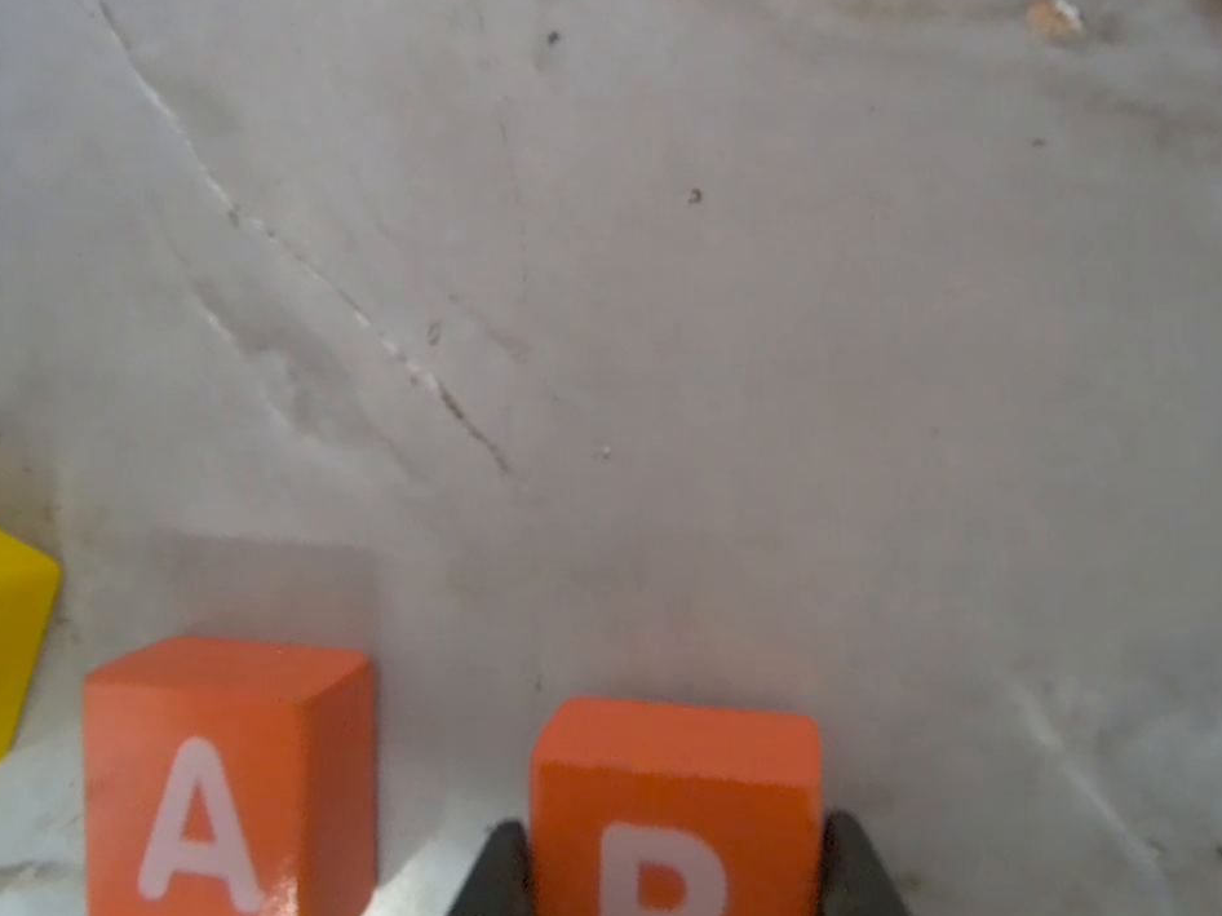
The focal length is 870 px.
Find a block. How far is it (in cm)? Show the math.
Position in the image: (672, 797)
Opposite edges: (534, 887), (817, 901)
Size in the image = √((817 − 534)² + (901 − 887)²) = 283 px
Physical size ≈ 2.8 cm
Distance = focal length × physical size / size in the image = 870 × 2.8 / 283 = 8.6 cm
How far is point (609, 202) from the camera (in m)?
0.102
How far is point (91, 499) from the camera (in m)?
0.116
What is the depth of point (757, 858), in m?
0.084
